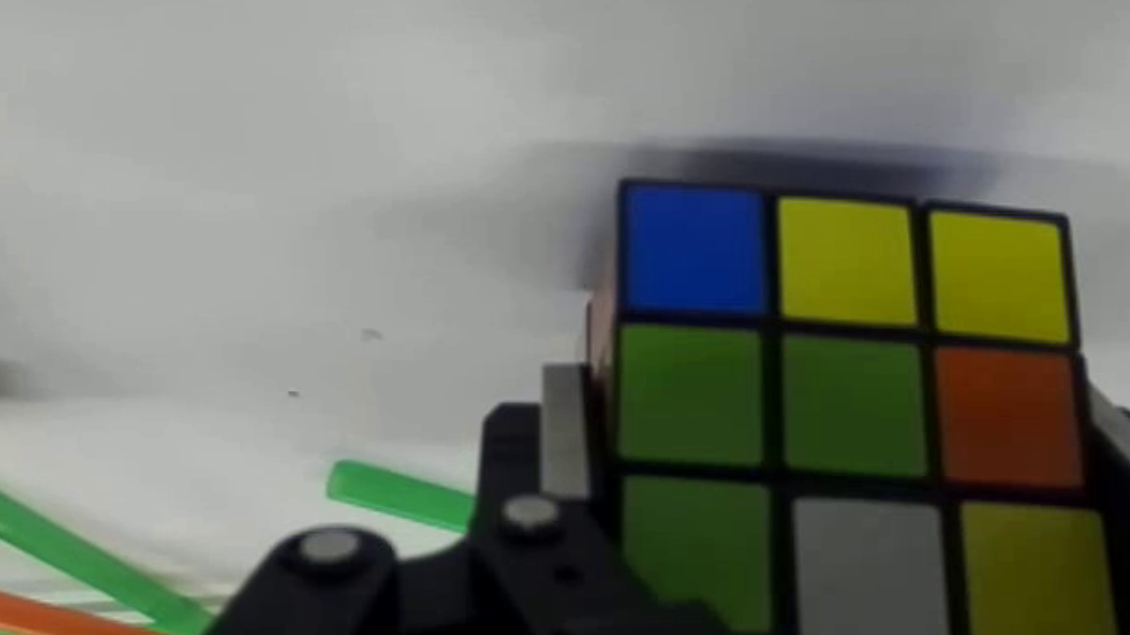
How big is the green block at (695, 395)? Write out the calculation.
Real span ≈ 1.7 cm
Edges: (619, 395), (761, 395)
Span in the image = 761 − 619 = 142 px
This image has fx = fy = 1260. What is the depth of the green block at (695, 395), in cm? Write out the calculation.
Distance = focal length × real span ÷ span in the image = 1260 × 1.7 ÷ 142 = 15.1 cm
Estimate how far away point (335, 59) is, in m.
0.147
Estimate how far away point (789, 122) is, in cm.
15.6
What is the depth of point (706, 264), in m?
0.153
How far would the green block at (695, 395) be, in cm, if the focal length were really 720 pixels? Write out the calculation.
Distance = focal length × real span ÷ span in the image = 720 × 1.7 ÷ 142 = 8.6 cm
